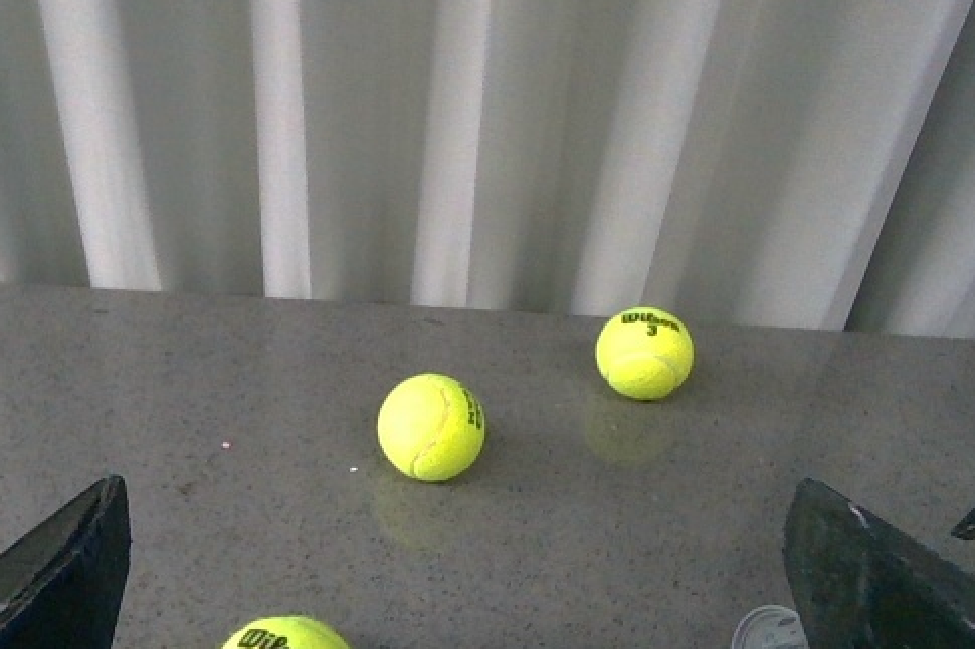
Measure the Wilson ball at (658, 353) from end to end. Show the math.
Real span ≈ 6.8 cm
Opposite edges: (596, 353), (692, 353)
Apparent span = 692 - 596 = 96 px
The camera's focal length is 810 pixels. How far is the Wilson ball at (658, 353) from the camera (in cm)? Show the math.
Depth = focal length · real span / apparent span = 810 · 6.8 / 96 = 57.4 cm
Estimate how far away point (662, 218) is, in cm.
65.6
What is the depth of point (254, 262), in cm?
72.1
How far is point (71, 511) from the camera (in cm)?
9.0
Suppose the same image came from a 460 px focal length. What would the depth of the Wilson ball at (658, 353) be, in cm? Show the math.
Depth = focal length · real span / apparent span = 460 · 6.8 / 96 = 32.6 cm
